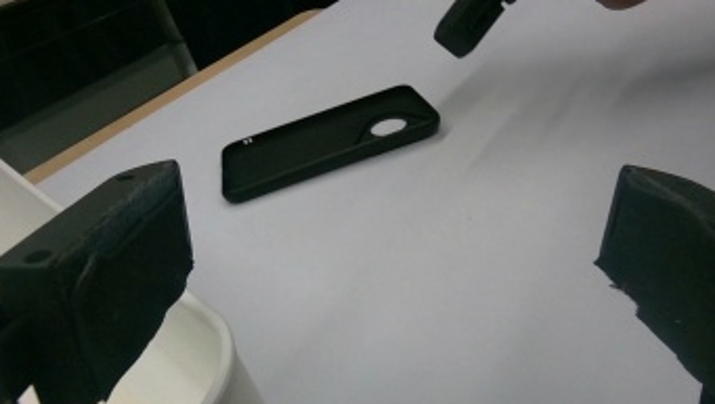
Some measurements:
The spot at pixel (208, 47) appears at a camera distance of 2.363 m.
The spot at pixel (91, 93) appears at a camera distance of 1.655 m.
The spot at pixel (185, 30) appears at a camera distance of 2.240 m.
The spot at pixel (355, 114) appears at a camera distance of 0.386 m.
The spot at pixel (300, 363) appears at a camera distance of 0.209 m.
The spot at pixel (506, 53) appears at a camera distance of 0.422 m.
